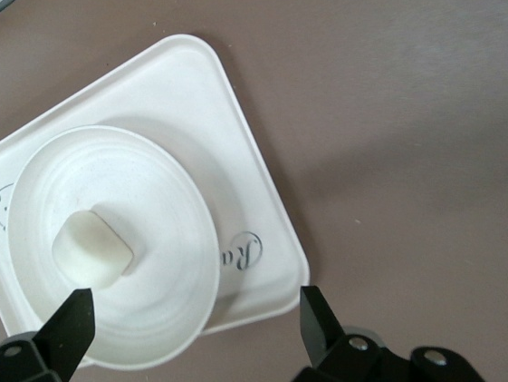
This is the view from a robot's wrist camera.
Should the gripper go up or down in the onboard camera view so it's aimed squarely at the plate located at 106,171? Answer: Up.
how far forward must the claw go to be level with the plate located at 106,171 Answer: Approximately 5.4 inches.
how much to nudge the hand left or right for the plate located at 106,171 Answer: 3.3 inches left.
